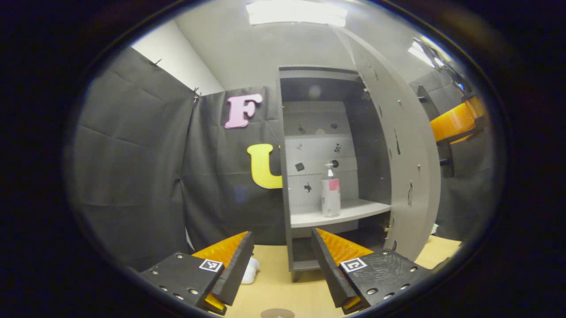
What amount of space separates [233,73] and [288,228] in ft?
9.839

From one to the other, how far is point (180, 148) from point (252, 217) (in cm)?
79.0

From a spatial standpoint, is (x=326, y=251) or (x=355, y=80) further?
(x=355, y=80)

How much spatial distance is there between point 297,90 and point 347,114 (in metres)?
0.336

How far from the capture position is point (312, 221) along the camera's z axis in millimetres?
400

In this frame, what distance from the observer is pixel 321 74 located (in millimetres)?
487

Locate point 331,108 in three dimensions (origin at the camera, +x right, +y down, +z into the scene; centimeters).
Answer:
(30.1, -35.5, 76.7)

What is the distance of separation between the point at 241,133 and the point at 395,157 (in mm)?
942

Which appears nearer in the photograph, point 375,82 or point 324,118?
point 375,82

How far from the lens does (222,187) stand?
86.9cm

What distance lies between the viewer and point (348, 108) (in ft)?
2.279

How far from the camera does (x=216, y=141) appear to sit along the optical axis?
0.967 m

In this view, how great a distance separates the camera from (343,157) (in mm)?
699

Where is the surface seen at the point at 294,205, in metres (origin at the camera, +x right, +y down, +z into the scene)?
(0.065, 0.258, 0.673)

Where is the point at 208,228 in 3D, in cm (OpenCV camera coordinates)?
(-52.8, 56.2, 81.3)

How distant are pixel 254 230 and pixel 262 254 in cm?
19.4

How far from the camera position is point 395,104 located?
0.973 ft

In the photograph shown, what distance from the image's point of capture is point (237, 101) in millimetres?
1076

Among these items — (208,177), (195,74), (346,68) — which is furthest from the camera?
(195,74)

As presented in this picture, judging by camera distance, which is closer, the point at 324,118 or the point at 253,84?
the point at 324,118

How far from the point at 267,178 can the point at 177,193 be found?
2.204 feet

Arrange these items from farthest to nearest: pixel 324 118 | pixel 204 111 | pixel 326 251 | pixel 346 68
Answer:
pixel 204 111 > pixel 324 118 > pixel 346 68 > pixel 326 251

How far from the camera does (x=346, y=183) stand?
0.670 m
